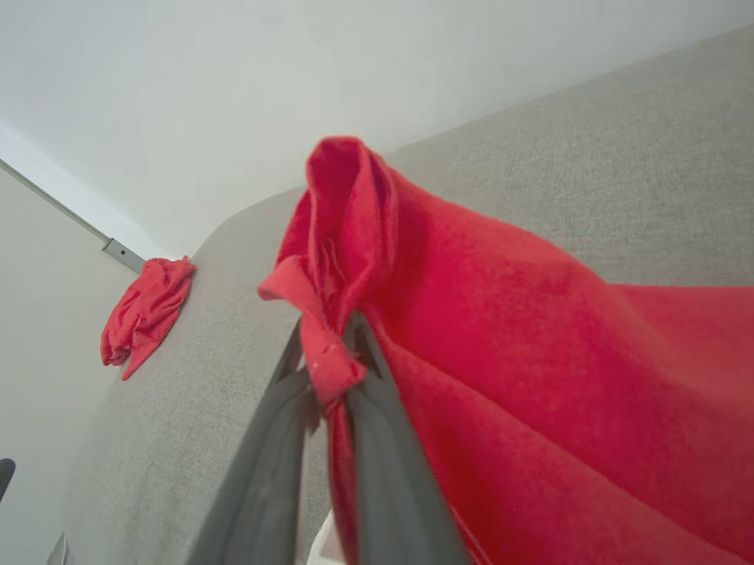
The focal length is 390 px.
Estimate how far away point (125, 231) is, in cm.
108.4
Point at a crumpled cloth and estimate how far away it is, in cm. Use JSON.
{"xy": [151, 307], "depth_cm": 47.4}
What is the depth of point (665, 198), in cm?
18.6
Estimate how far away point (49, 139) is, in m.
0.888
